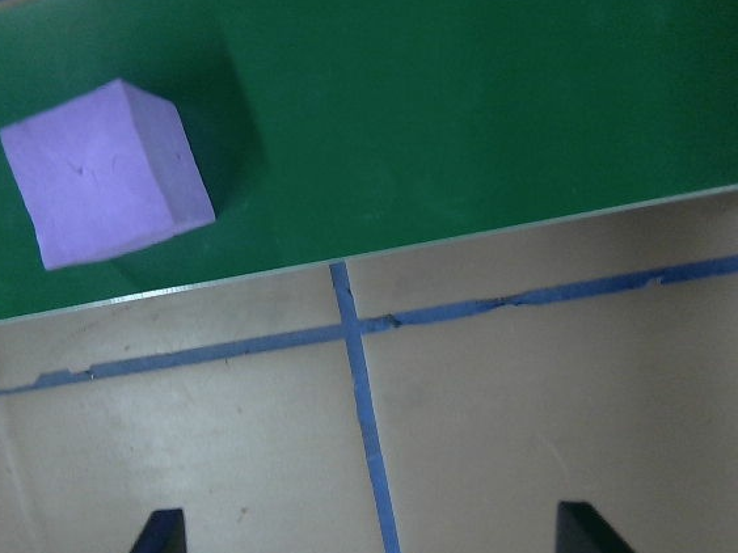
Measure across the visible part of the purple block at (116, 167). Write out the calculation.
Real size ≈ 7.7 cm
Opposite edges: (25, 201), (188, 142)
Size in the image = √((188 - 25)² + (201 - 142)²) = 173 px
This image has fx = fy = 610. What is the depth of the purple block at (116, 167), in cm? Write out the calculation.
Distance from the camera = focal length × real size / size in the image = 610 × 7.7 / 173 = 27.2 cm
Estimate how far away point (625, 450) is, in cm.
37.4
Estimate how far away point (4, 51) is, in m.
0.299
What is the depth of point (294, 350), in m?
0.387
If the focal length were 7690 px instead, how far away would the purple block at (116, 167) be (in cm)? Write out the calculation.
Distance from the camera = focal length × real size / size in the image = 7690 × 7.7 / 173 = 342.3 cm
